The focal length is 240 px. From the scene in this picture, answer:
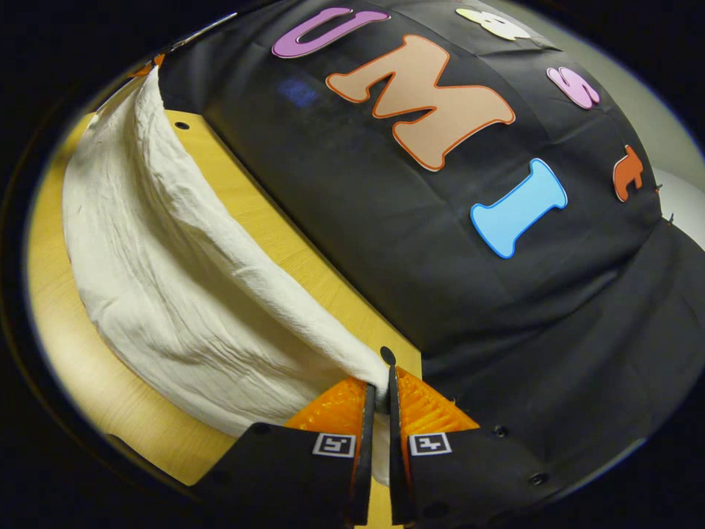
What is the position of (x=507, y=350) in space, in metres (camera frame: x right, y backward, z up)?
(0.479, -0.576, -0.308)

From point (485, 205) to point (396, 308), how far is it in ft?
1.239

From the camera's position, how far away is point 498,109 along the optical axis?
35.9 cm

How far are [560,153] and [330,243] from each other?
0.703 m

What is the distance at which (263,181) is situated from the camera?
585mm

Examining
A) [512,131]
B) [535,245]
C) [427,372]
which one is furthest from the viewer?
[427,372]

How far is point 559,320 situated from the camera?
52.7 centimetres

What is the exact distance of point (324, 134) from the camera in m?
0.487

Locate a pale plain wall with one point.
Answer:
(688, 206)

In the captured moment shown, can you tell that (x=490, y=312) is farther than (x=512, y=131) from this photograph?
Yes

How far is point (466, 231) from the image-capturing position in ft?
1.620

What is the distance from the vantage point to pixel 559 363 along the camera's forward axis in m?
0.455

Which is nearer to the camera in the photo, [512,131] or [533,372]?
[512,131]

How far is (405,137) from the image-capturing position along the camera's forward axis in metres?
0.452

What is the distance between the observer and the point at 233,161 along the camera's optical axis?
0.541m

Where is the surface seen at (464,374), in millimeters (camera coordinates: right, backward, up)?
(345, -606, -397)

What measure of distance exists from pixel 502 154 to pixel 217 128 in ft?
2.560

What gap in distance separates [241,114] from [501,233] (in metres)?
0.774
